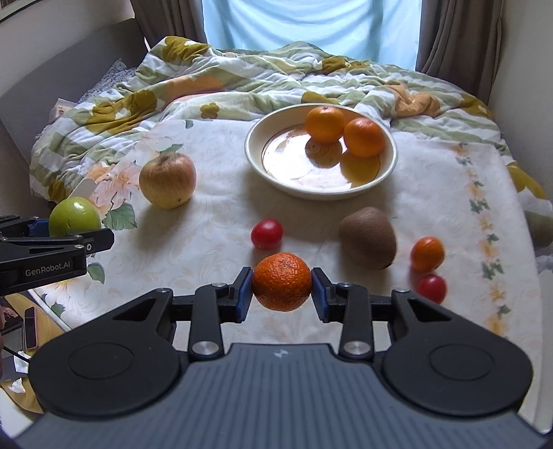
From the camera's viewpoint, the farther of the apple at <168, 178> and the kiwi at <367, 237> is the apple.
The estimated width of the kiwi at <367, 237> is 5.1 centimeters.
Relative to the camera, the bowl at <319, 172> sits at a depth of 32.3 centimeters.
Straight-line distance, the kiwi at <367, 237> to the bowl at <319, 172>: 12.7 centimeters.
